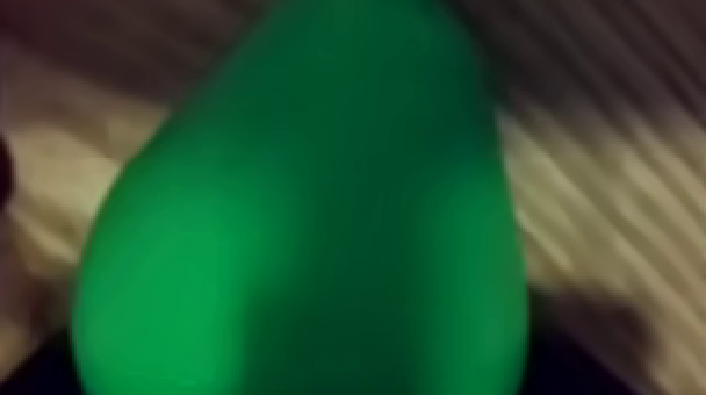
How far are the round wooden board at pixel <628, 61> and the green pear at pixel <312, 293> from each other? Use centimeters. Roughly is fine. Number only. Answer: 7
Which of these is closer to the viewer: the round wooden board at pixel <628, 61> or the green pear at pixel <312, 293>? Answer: green pear
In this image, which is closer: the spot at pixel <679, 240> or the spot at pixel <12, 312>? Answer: spot at pixel <679, 240>
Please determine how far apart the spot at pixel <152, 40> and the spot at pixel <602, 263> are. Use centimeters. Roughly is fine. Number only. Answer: 9
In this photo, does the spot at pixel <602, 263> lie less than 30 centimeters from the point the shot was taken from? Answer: yes
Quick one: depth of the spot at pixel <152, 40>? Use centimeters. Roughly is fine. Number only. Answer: 16
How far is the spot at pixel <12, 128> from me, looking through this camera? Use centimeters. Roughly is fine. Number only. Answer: 17
